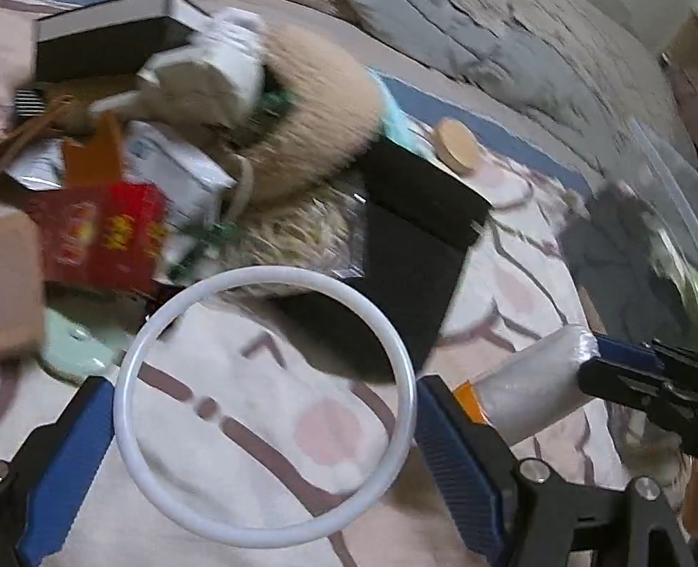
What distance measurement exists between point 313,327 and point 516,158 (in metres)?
0.458

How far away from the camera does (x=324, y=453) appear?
0.238 meters

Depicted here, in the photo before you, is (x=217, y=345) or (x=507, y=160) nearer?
(x=217, y=345)

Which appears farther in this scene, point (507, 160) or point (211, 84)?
point (507, 160)

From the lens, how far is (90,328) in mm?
198

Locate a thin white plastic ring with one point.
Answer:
[263,407]

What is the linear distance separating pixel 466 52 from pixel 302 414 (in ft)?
2.239

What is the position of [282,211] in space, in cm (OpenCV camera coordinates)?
(-4.1, -4.6, 27.0)

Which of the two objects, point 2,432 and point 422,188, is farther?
point 422,188

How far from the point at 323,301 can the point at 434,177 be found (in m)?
0.116

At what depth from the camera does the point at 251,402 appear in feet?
0.772

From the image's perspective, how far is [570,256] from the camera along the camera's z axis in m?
0.534

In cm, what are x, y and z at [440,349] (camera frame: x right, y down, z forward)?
(7.2, 5.1, 33.1)

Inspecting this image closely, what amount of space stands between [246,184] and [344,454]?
0.169 metres

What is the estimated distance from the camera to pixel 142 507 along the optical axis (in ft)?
0.572

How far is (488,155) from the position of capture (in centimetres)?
52.5

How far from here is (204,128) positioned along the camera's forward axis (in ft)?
0.762

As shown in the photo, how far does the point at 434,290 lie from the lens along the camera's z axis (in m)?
0.310
